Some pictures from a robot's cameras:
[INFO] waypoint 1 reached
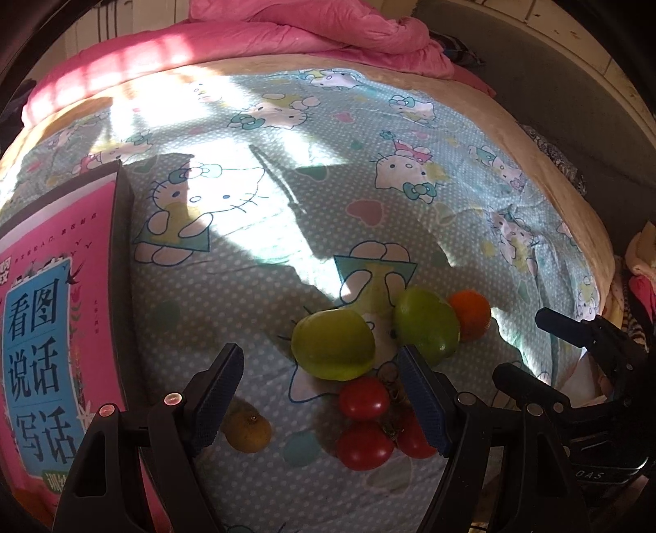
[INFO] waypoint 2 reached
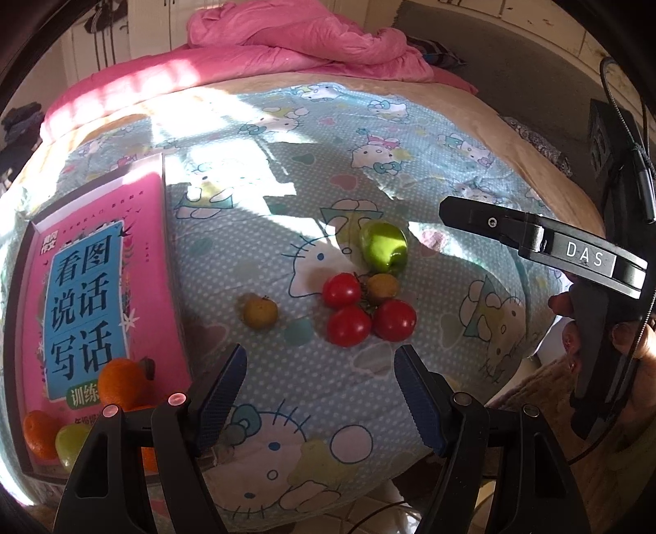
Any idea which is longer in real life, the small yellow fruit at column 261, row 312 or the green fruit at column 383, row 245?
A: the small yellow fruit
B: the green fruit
B
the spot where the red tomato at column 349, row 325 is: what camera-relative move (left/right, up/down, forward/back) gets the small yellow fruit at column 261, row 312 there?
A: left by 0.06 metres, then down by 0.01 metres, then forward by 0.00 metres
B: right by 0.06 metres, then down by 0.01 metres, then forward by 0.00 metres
B
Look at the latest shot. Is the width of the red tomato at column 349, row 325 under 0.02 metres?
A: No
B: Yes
A
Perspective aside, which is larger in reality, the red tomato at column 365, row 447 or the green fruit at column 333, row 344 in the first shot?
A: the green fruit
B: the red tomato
A
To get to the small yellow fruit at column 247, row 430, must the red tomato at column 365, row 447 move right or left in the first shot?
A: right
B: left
B
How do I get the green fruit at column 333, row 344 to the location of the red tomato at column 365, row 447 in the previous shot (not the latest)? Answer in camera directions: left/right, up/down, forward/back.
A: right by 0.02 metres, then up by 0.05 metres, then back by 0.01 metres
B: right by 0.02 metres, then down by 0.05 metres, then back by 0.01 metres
B
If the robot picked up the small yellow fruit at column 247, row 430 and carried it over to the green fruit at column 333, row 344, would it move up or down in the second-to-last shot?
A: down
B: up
B
